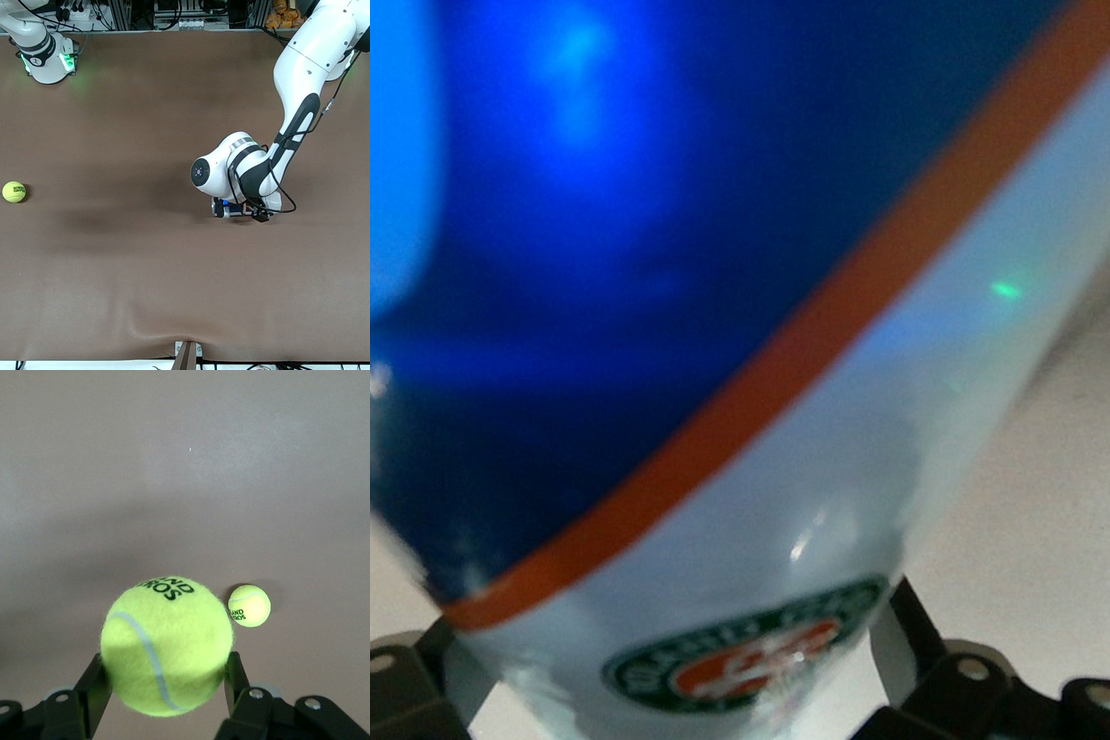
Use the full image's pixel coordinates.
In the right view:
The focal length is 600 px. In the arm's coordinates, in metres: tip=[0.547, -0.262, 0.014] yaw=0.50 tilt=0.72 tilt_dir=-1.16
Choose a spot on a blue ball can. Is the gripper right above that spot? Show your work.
Blue ball can: at (699, 309)
Where the gripper would land: (697, 602)
Error right in the picture ≈ 0.003 m
Error up in the picture ≈ 0.084 m
Picture right, in the arm's axes = (cos(yaw), sin(yaw)) = (cos(0.50), sin(0.50)) = (0.878, 0.479)
Picture up, in the arm's axes = (-sin(yaw), cos(yaw)) = (-0.479, 0.878)
Move = error right · picture right + error up · picture up = 0.003 · (0.878, 0.479) + 0.084 · (-0.479, 0.878) = (-0.038, 0.075) m
Goal = tip + move = (0.547, -0.262) + (-0.038, 0.075) = (0.509, -0.187) m
Length of the move = √((-0.038)² + 0.075²) = 0.084 m
Lined up (within 0.02 m)? 0.084 ≥ 0.02, so no
